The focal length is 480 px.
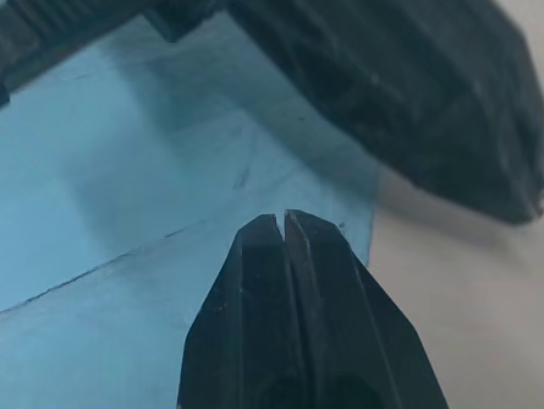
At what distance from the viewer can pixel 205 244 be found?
0.101m

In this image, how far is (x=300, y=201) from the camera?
11.2 centimetres

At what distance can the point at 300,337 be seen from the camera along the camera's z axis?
0.065 metres

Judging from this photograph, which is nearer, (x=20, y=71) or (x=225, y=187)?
(x=20, y=71)

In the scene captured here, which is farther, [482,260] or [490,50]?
[482,260]

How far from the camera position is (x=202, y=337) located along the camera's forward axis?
0.066 meters

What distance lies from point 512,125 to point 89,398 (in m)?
0.086

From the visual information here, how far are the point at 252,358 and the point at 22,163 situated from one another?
0.075m

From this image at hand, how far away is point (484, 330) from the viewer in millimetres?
101

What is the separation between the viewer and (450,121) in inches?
3.05

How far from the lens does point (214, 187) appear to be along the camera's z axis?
11.0cm

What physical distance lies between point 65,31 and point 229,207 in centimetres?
5.0

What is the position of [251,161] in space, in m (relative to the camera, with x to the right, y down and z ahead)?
(-0.005, -0.011, 0.116)

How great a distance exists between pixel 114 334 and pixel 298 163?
5.7 cm

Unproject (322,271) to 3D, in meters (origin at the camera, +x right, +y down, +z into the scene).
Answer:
(0.007, 0.010, 0.072)

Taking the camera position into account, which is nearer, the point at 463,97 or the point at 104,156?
the point at 463,97

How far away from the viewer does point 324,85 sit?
0.266 ft

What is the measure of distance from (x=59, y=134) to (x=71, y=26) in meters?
0.042

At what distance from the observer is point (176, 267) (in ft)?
0.322

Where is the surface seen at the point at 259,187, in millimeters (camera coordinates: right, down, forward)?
(-3, -4, 112)

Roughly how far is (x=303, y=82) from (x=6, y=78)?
4.8 centimetres
